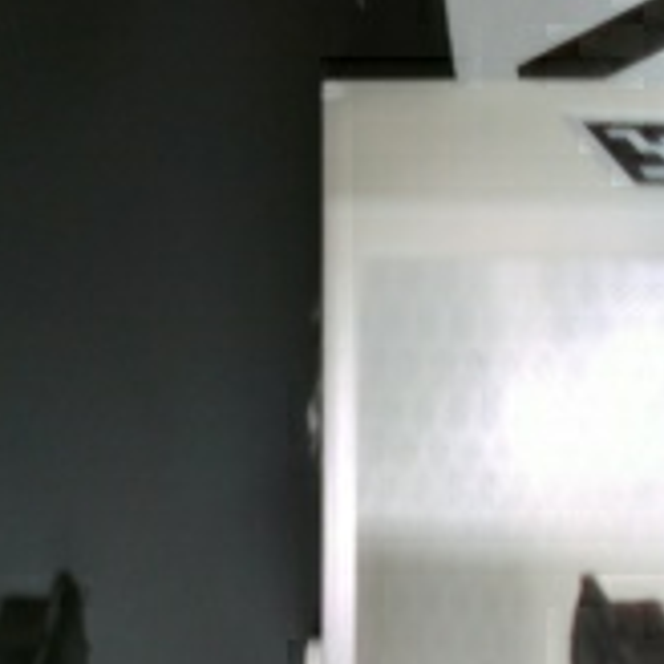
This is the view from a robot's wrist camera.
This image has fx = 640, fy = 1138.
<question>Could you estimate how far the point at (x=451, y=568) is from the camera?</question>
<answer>0.148 metres or so.</answer>
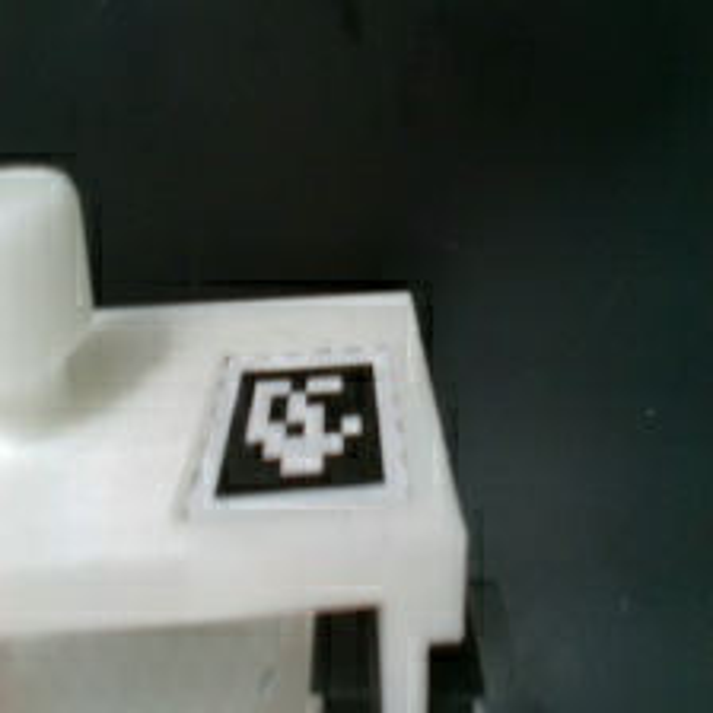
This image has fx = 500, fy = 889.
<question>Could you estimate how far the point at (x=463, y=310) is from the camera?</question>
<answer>0.105 metres or so.</answer>
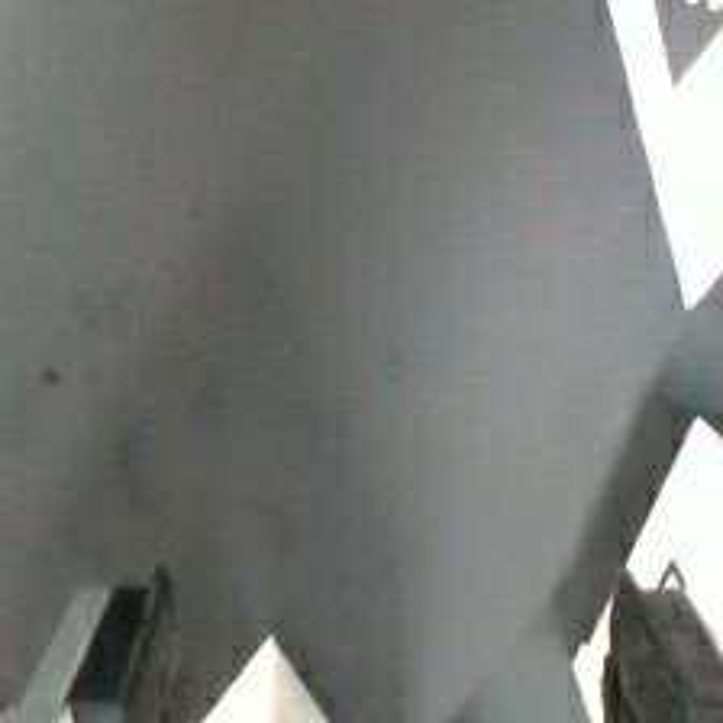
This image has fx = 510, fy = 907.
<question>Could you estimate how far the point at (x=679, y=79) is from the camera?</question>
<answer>0.179 metres or so.</answer>
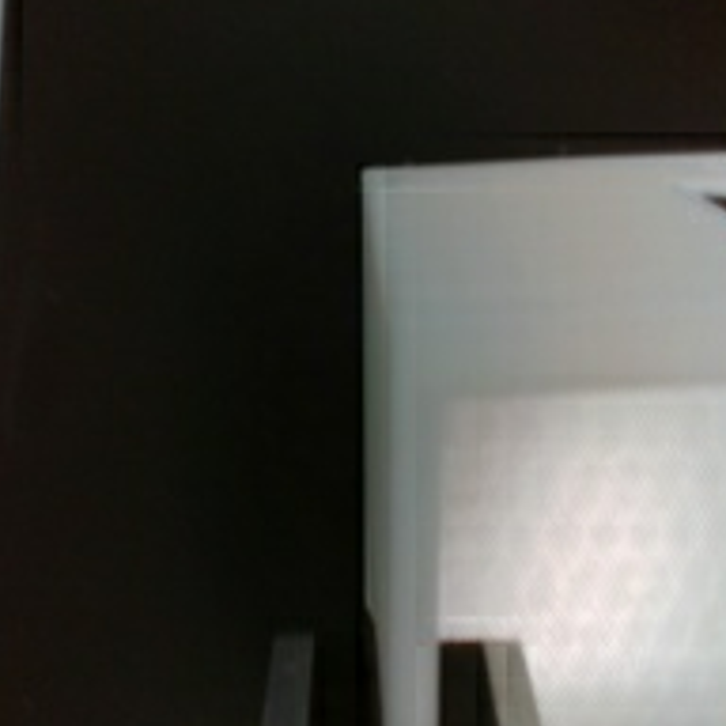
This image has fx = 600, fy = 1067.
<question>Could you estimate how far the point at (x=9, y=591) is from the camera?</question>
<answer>0.120 metres or so.</answer>
